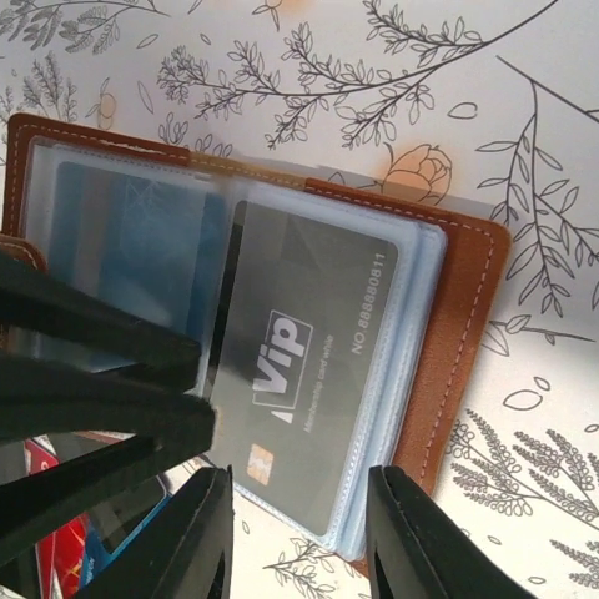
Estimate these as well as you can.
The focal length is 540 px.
in the image, relative to the black VIP card at (306, 292), is the red credit card at (60, 548) left or right?
A. right
B. left
Answer:
B.
Taking the black VIP card at (306, 292) as the reference point, is the card holder at (459, 283) to the right or to the left in the picture?
A. left
B. right
Answer:
B.
To end up at the red credit card at (60, 548), does the black VIP card at (306, 292) have to move farther from the camera or closer to it?
A. closer
B. farther
Answer:
B.
